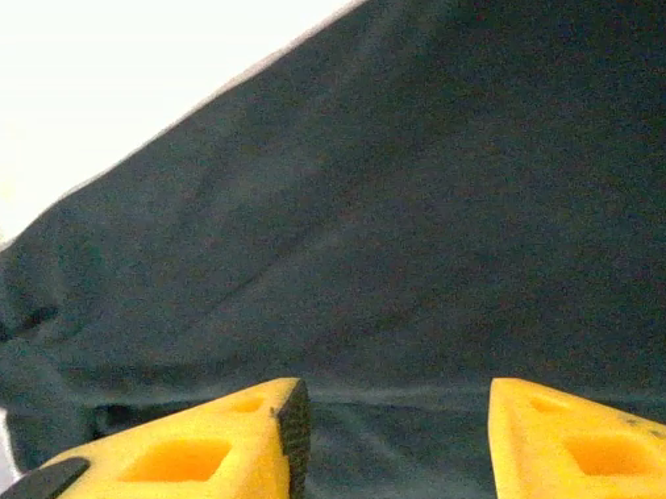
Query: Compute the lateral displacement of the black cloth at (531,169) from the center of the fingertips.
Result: 1.5 inches to the right
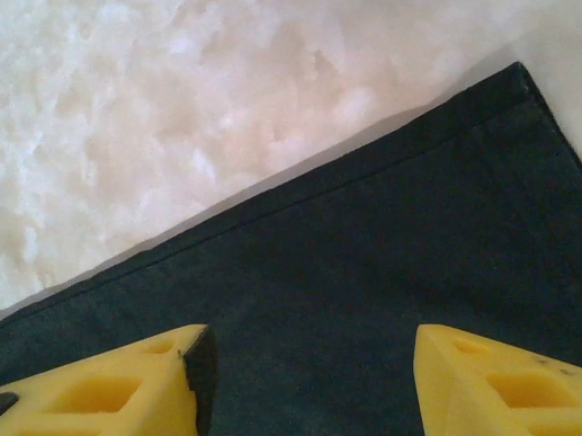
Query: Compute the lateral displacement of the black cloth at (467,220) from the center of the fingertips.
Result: 2.2 inches to the right
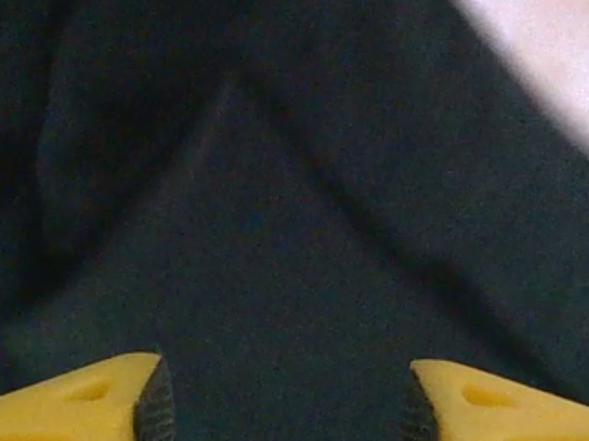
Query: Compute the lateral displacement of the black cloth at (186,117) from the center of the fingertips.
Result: 1.0 inches to the left
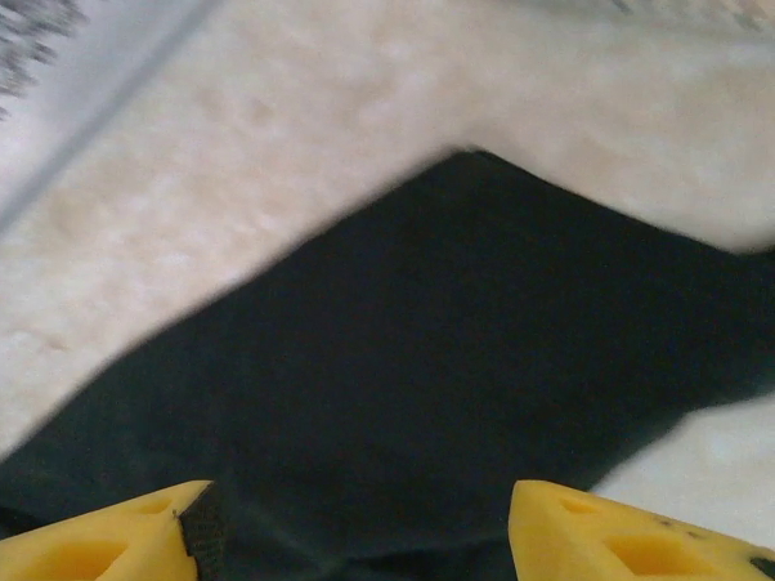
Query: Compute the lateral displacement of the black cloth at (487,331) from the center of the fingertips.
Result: 2.1 inches to the right
